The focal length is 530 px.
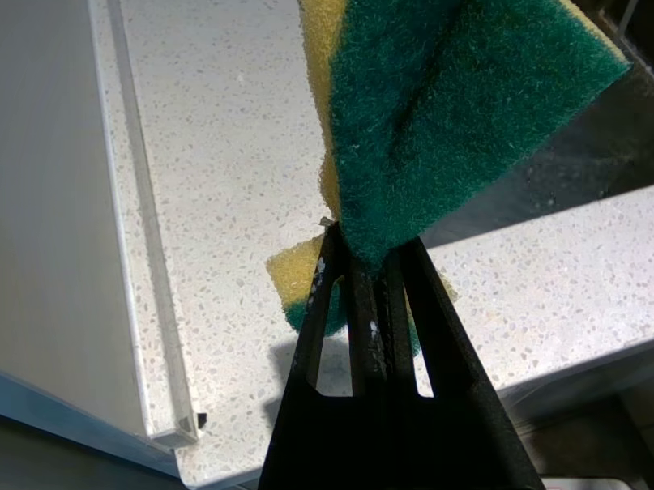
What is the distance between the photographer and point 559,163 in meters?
0.66

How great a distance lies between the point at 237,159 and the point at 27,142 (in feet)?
0.65

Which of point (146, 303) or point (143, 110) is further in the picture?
point (143, 110)

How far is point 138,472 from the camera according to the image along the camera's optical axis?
0.31 m

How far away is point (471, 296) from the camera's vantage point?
34.4cm

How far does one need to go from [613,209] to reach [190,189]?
30.5cm

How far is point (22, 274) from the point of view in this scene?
6.83 inches

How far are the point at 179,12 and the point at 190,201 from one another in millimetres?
208

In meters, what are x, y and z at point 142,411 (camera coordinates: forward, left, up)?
(0.259, 0.092, -0.083)

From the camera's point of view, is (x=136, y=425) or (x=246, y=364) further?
(x=246, y=364)

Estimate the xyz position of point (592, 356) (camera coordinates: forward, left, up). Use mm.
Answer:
(319, -161, -68)

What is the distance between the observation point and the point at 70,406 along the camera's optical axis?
18.1cm

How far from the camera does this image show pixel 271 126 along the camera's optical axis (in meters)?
0.42

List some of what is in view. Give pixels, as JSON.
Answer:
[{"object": "yellow-and-green sponge", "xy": [435, 96]}]

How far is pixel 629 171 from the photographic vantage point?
2.090 ft

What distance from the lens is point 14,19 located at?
0.24 metres

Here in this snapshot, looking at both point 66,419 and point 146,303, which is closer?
point 66,419

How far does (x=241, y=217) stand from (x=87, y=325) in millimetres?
170
